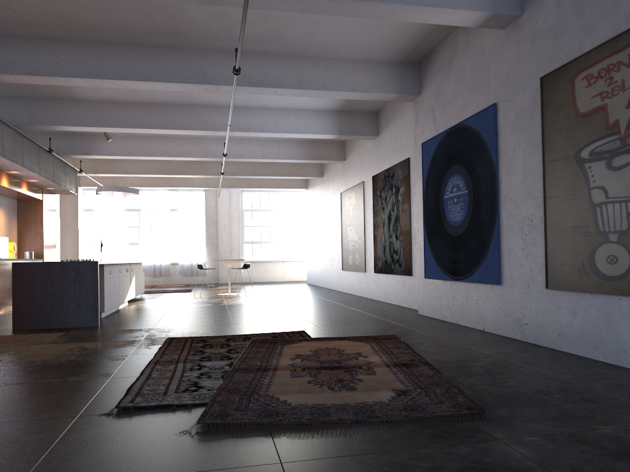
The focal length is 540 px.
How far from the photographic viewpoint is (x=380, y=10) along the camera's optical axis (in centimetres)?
559

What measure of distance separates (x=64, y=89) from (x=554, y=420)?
31.4ft

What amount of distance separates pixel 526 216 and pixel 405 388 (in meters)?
2.85

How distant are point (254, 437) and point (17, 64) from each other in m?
6.81

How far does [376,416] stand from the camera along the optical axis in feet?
10.3

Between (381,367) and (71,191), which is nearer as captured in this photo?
(381,367)

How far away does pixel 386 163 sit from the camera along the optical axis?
10966 mm

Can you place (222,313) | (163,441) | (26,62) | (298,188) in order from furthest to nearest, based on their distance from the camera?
1. (298,188)
2. (222,313)
3. (26,62)
4. (163,441)

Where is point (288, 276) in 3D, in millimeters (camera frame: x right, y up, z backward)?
(-2069, -1202, -22577)

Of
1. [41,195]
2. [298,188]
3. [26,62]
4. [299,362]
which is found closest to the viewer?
[299,362]

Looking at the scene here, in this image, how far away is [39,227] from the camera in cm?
1283

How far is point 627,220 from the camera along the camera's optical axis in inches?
171

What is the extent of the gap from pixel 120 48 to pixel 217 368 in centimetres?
525

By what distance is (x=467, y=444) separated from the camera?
269cm

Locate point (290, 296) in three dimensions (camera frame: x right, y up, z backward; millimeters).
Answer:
(-1183, -1198, -13411)

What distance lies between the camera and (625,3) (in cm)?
435

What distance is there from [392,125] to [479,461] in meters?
8.80

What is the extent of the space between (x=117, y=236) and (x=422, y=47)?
16.4 meters

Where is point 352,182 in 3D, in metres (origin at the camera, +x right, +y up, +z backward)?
(0.36, 1.62, -13.57)

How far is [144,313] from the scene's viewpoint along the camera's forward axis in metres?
9.87

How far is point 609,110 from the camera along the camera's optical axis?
4.52m

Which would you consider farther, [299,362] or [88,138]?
[88,138]
